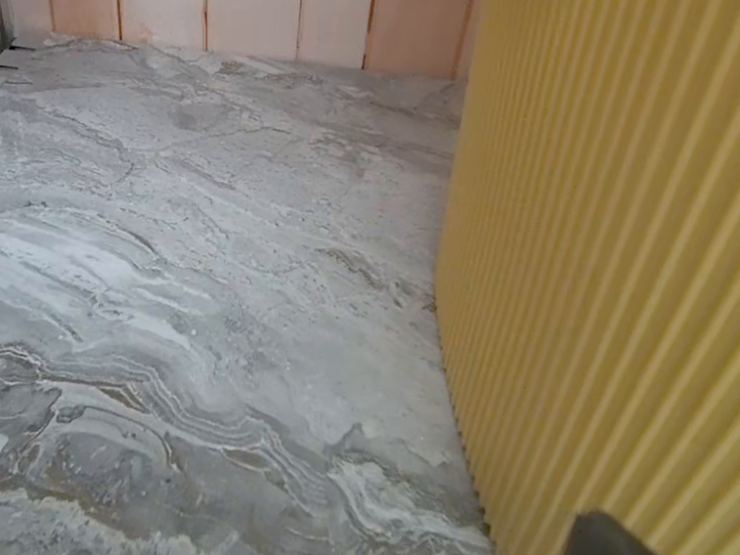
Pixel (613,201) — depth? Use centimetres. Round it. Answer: The depth is 15 centimetres.
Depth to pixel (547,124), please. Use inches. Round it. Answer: It's about 7 inches away.
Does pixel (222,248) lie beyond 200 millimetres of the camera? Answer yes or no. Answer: Yes
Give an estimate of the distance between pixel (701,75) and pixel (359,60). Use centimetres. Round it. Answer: Straight line: 38 centimetres.
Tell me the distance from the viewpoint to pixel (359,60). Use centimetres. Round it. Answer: Its depth is about 47 centimetres.
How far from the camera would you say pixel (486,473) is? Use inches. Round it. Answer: Close to 9 inches.
